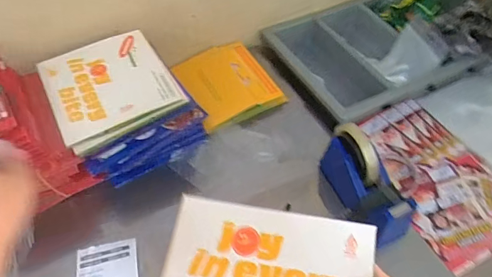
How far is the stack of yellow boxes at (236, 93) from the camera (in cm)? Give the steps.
Edge pixels: (204, 127), (281, 89)
True span ≈ 15.9 cm
Span in the image = √((281 − 204)² + (127 − 89)²) = 86 px
Focal length ≈ 390 px
Depth = focal length × true span ÷ span in the image = 390 × 15.9 ÷ 86 = 72.1 cm
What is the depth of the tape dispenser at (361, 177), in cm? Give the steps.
Edge pixels: (330, 140), (400, 238)
True span ≈ 17.3 cm
Span in the image = √((400 − 330)² + (238 − 140)²) = 120 px
Depth = focal length × true span ÷ span in the image = 390 × 17.3 ÷ 120 = 56.2 cm
